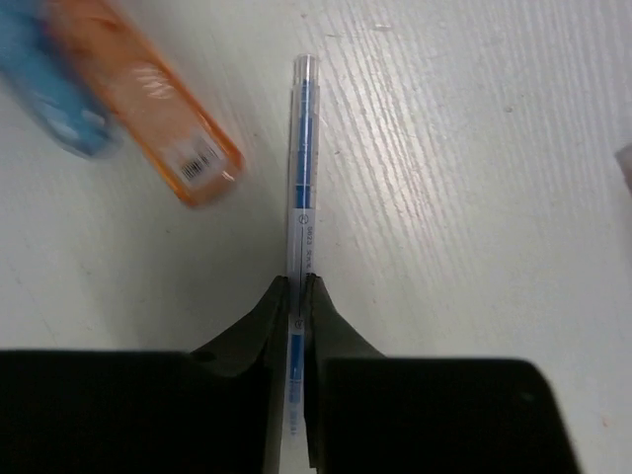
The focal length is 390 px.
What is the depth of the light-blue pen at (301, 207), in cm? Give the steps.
Real span ≈ 15.1 cm
Edges: (293, 436), (307, 55)
Span in pixels = √((307 - 293)² + (436 - 55)²) = 381 px
Depth = focal length · real span / span in pixels = 390 · 15.1 / 381 = 15.5 cm
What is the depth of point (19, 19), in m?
0.126
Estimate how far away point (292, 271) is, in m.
0.150
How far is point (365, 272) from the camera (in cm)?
15.2
